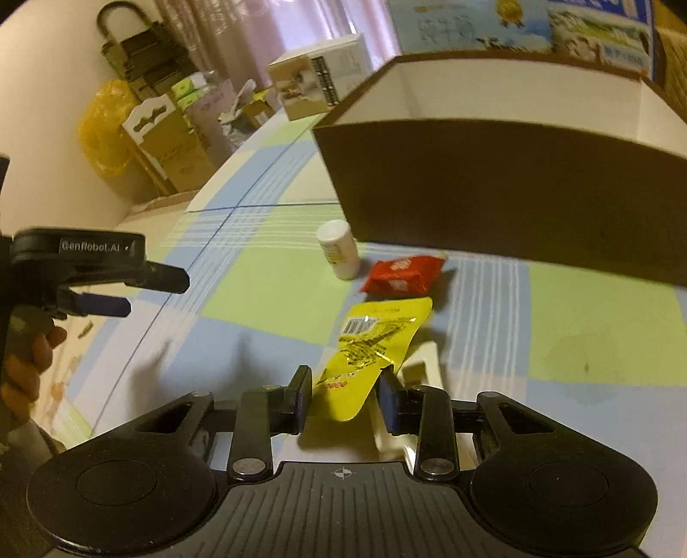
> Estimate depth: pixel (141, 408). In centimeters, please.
Depth: 25.2 cm.
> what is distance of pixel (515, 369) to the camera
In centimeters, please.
The depth is 18.5 cm.
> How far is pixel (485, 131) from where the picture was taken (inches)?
6.4 in from the camera.
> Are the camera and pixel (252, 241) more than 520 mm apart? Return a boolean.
False
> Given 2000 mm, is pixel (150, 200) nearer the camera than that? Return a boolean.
True
